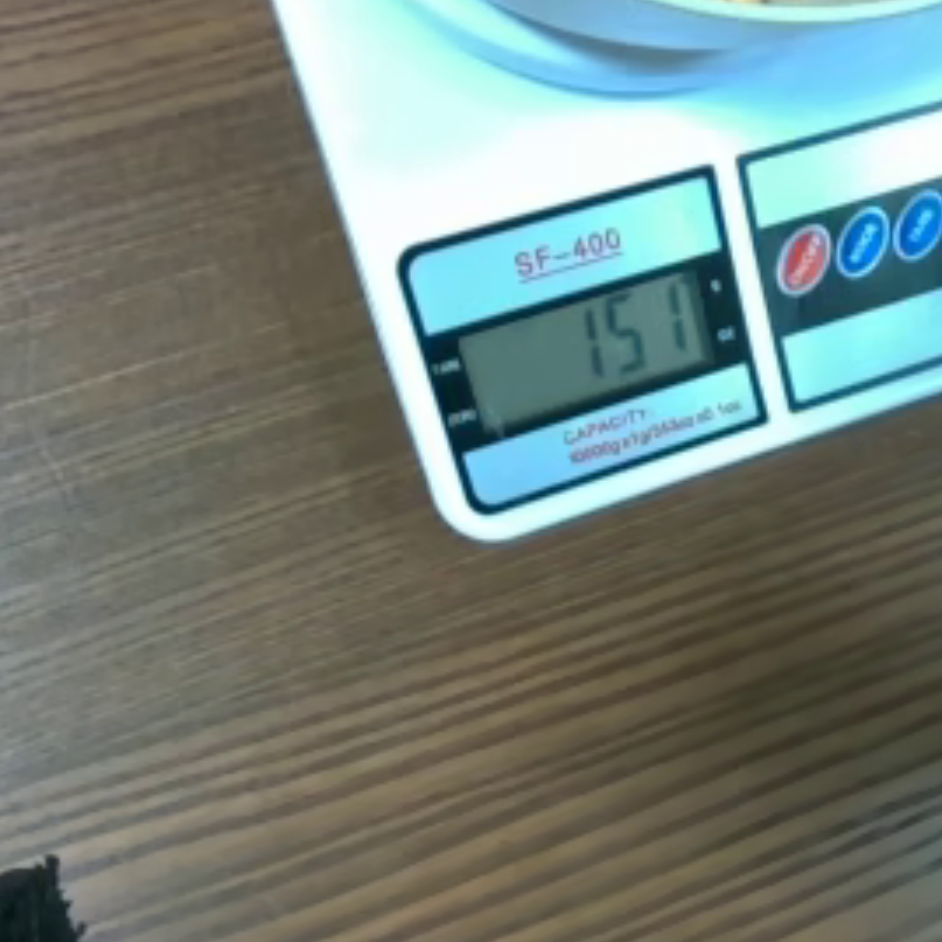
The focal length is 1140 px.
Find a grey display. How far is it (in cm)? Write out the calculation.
Position in the image: (614, 341)
Edge pixels: (475, 388), (701, 313)
Size in the image = √((701 - 475)² + (388 - 313)²) = 238 px
Actual size ≈ 5.0 cm
Distance = focal length × actual size / size in the image = 1140 × 5.0 / 238 = 23.9 cm
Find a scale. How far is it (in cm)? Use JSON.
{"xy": [709, 250], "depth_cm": 23.6}
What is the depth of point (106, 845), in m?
0.236
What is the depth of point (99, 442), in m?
0.227
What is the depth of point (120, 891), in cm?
23.8
